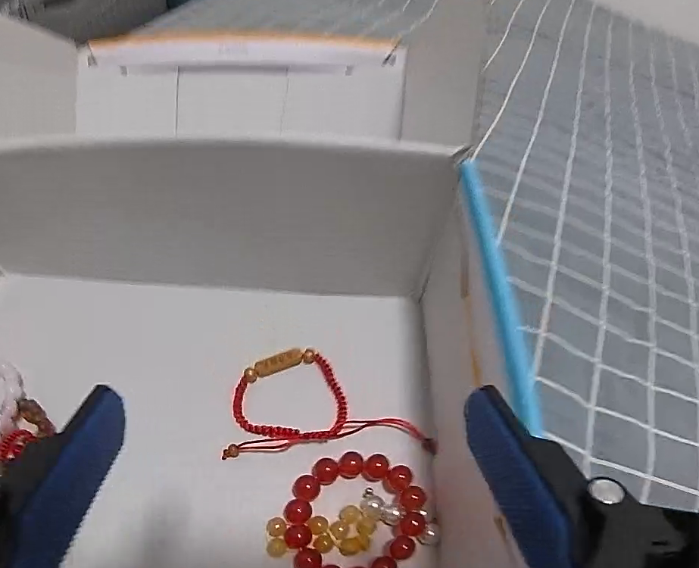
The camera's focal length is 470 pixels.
### How far back from the lens is the open white cardboard box @ x=198, y=200? Report lengths in mm.
251

### point x=395, y=88 vs the gold tube @ x=279, y=362, which is further away
point x=395, y=88

### Is point x=326, y=404 less than 400 millimeters out from the lens? (yes/no)
Yes

### If I'm looking through this camera, how far away is point x=568, y=525? Report lengths in mm.
68

